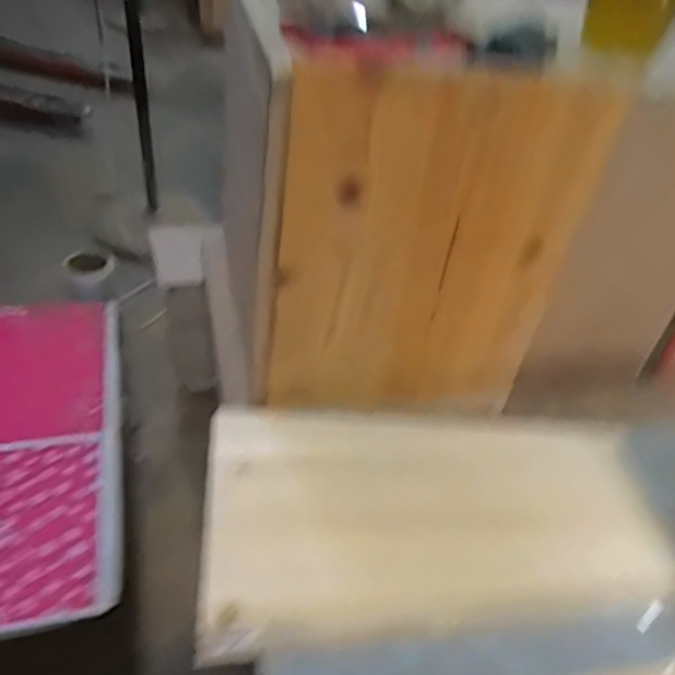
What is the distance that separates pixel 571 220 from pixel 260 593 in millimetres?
429

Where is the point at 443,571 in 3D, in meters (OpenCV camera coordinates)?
(0.092, 0.203, 0.537)

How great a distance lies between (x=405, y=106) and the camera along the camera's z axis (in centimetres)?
46.4

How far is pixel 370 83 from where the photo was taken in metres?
0.452

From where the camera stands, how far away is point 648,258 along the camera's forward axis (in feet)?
2.152

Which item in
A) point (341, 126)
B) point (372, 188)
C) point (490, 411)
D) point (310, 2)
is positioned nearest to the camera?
point (341, 126)

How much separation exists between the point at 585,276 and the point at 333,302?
28.0 cm

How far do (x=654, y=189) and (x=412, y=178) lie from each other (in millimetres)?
263

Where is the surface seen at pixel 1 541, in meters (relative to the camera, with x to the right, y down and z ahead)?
(-0.429, 0.260, 0.792)

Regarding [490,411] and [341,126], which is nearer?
[341,126]

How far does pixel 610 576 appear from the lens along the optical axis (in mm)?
544

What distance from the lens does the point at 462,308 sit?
61.5 cm

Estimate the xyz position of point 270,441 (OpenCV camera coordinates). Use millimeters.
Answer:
(-68, 105, 626)

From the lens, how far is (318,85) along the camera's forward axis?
0.441 metres

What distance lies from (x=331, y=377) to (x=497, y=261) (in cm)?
20.0

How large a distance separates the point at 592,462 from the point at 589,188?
0.280 m

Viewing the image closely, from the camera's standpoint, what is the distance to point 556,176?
54.3 centimetres

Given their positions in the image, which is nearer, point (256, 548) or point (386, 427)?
point (256, 548)

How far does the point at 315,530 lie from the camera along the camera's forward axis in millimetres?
556

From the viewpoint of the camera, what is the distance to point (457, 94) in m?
0.469

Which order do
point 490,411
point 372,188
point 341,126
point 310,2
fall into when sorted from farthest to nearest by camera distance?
1. point 490,411
2. point 310,2
3. point 372,188
4. point 341,126

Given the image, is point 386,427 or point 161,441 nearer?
point 386,427

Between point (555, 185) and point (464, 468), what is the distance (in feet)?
0.901
